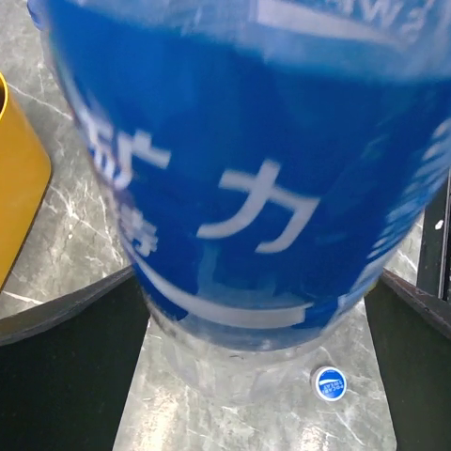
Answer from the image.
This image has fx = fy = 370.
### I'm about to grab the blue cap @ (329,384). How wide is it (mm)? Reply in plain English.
The width across the blue cap @ (329,384) works out to 30 millimetres.

